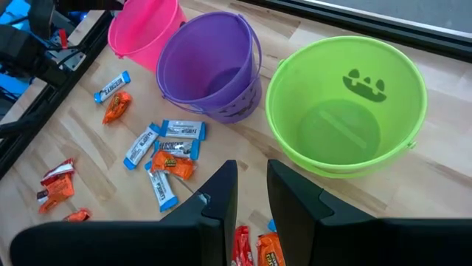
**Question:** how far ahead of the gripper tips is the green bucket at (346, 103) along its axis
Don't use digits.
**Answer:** Twenty-four centimetres.

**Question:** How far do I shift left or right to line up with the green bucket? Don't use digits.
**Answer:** Right: fifteen centimetres.

